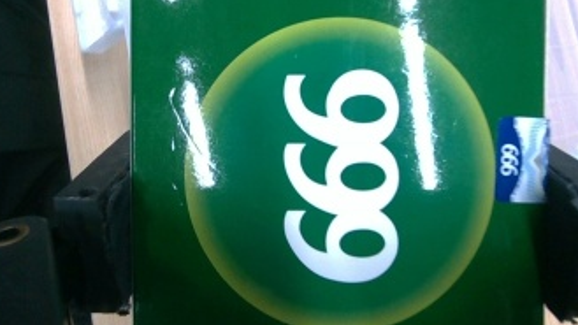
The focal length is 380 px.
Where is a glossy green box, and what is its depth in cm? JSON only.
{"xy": [338, 44], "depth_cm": 7.0}
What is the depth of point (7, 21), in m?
0.28
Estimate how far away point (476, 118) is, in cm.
7.1
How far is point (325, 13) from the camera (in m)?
0.07
